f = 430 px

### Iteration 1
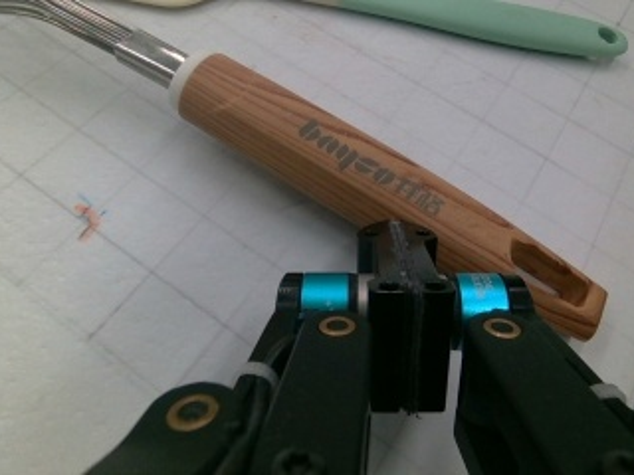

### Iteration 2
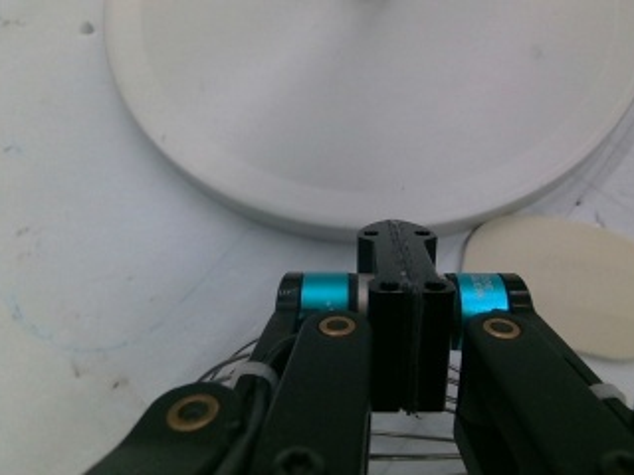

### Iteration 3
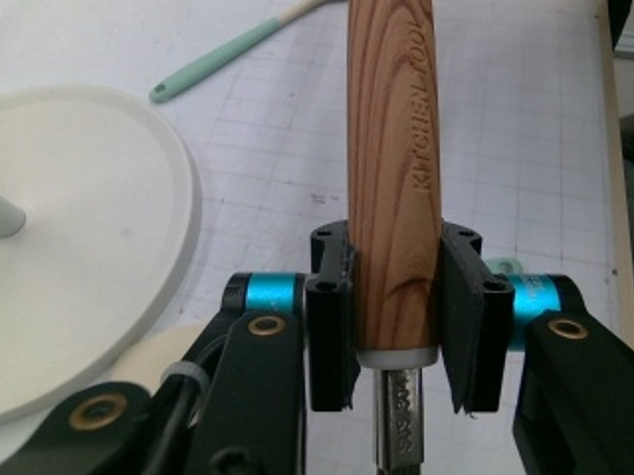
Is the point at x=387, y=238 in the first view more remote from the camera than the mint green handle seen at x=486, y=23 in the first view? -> No.
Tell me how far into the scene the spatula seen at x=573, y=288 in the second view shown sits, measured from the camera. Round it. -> 5 inches.
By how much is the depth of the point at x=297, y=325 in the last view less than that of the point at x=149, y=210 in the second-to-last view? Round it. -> 3 inches.
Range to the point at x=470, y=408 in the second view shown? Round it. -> 3 inches.
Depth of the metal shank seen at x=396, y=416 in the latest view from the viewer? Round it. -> 3 inches.
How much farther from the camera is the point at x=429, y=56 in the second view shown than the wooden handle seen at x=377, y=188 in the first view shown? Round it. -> 2 inches.
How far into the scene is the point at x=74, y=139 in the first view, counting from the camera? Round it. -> 5 inches.
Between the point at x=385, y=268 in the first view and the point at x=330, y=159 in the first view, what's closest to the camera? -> The point at x=385, y=268 in the first view.
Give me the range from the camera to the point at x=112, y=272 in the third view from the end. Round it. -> 4 inches.
